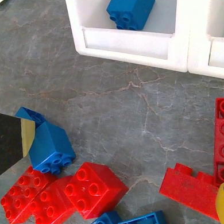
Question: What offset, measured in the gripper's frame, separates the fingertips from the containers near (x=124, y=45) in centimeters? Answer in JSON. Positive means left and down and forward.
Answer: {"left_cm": -1.8, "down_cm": -3.6, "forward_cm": 13.9}

